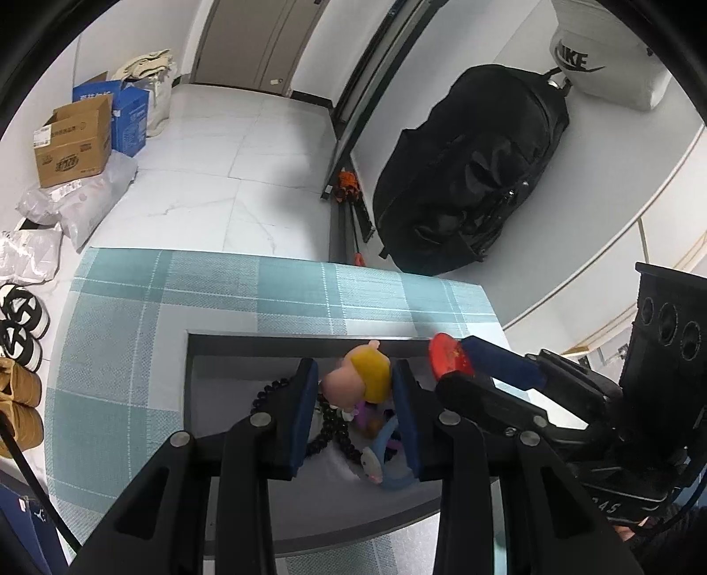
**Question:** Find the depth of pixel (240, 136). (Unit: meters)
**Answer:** 1.095 m.

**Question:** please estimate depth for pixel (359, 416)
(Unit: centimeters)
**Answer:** 16.4 cm.

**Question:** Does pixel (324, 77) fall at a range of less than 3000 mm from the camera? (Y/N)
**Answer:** Y.

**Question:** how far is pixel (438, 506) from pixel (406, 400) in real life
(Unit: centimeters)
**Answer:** 7.3 cm.

